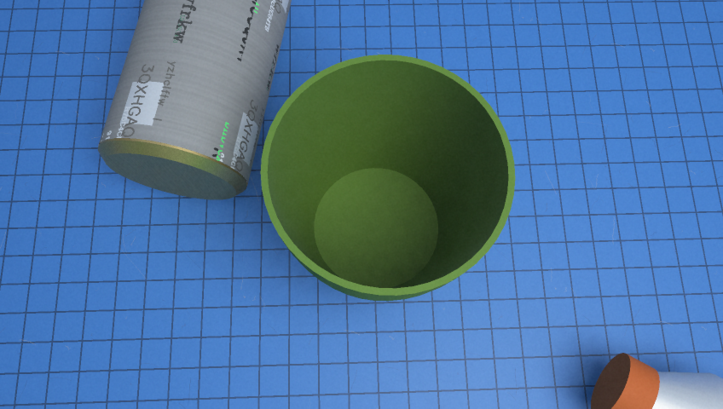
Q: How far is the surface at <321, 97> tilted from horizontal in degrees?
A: 87 degrees
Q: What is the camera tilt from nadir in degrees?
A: 16 degrees
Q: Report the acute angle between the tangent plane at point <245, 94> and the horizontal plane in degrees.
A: 58 degrees
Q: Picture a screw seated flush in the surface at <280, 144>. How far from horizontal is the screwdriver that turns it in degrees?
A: 2 degrees
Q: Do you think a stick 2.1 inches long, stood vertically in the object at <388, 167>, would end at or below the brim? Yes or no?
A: yes
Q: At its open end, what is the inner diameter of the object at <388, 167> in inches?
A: 3.3 inches
